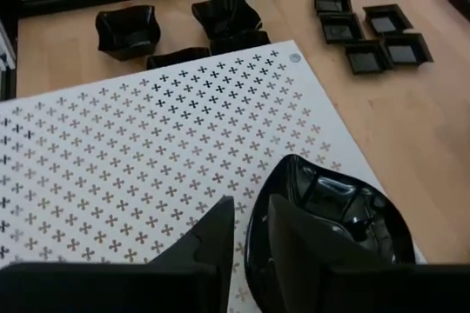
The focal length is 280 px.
How far does the camera sit from the wavy black dish @ x=128, y=29?
A. 43.0 cm
B. 79.2 cm
A. 43.0 cm
How far must the end effector travel sideways and vertically to aim directly at the wavy black dish @ x=128, y=29?
A. right 15.3 cm / down 9.0 cm
B. left 15.3 cm / up 9.0 cm
C. right 15.3 cm / up 9.0 cm
D. left 15.3 cm / down 9.0 cm
B. left 15.3 cm / up 9.0 cm
How far is the glossy black teardrop-shaped mini plate @ x=248, y=39 laterally from where the fingertips are?
A. left 2.7 cm
B. right 2.7 cm
B. right 2.7 cm
Is the gripper going to be short of the glossy black teardrop-shaped mini plate @ x=248, y=39 even after moving 20 cm in the direction it points?
A. No
B. Yes
B. Yes
How far is the glossy black teardrop-shaped mini plate @ x=248, y=39 displaced vertically from the end effector's aim, in the end effector frame?
A. down 7.3 cm
B. up 7.3 cm
B. up 7.3 cm
